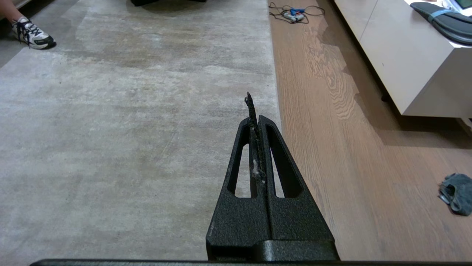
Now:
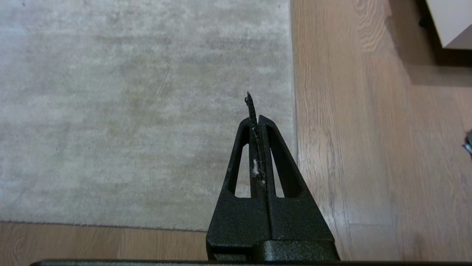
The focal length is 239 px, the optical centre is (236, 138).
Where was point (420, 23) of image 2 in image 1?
[383, 98]
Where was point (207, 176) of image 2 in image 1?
[205, 225]
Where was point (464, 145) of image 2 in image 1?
[439, 196]
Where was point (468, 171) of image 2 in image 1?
[448, 220]
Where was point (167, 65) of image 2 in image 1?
[174, 129]
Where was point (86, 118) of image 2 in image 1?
[98, 172]
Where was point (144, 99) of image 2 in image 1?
[152, 156]
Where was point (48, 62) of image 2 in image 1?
[72, 126]
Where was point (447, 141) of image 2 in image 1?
[424, 193]
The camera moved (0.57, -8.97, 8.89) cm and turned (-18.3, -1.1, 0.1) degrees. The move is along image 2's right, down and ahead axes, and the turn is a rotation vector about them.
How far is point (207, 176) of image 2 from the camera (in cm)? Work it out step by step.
Same point in image 1: (205, 225)
Lens distortion: small
Without the rotation = (205, 225) rotated by (18.3, 1.1, -0.1) degrees = (211, 145)
Parallax in y = 145 - 176 = -31 px
Pixels from centre = 145 - 138 = 7 px
Depth = (focal length × move down - pixels from centre × move ahead) / parallax = (239 × (-8.97) - 7 × 8.89) / (-31) = (-2143.83 - 62.23) / (-31) = -2206.06 / (-31) = 71.2 cm
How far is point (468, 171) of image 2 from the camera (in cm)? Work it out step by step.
Same point in image 1: (448, 220)
Lens distortion: small
Without the rotation = (448, 220) rotated by (18.3, 1.1, -0.1) degrees = (444, 141)
Parallax in y = 141 - 171 = -30 px
Pixels from centre = 141 - 138 = 3 px
Depth = (focal length × move down - pixels from centre × move ahead) / parallax = (239 × (-8.97) - 3 × 8.89) / (-30) = (-2143.83 - 26.67) / (-30) = -2170.5 / (-30) = 72.3 cm
